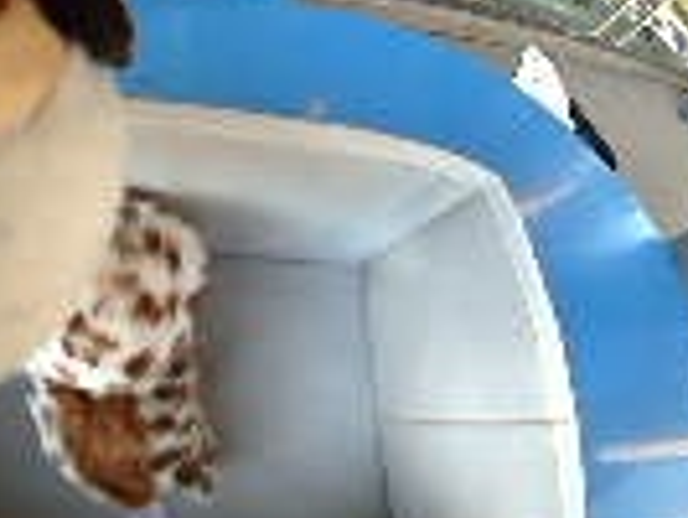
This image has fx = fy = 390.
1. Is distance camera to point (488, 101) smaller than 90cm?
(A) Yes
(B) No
A
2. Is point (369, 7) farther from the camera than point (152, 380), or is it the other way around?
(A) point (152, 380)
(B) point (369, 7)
B
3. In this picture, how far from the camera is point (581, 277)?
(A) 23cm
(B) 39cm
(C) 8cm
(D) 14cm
B
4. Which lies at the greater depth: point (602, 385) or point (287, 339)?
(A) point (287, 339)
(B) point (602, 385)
B
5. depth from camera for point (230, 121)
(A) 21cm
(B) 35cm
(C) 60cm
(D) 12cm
D
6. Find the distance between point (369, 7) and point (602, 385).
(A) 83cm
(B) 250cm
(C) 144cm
C
